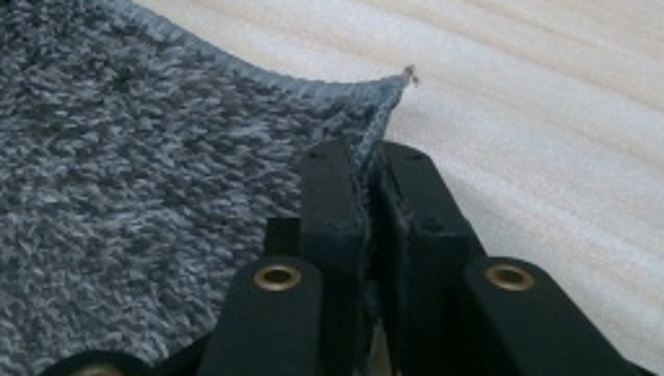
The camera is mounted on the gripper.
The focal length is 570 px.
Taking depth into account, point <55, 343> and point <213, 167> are 3.8 cm apart.
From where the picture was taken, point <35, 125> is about 11.1 cm away.
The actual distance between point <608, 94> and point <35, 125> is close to 12.0 cm.
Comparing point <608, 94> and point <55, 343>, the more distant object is point <608, 94>.
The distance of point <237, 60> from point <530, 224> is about 6.8 cm.
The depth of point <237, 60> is 11.5 cm.
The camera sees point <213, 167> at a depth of 10.0 cm.
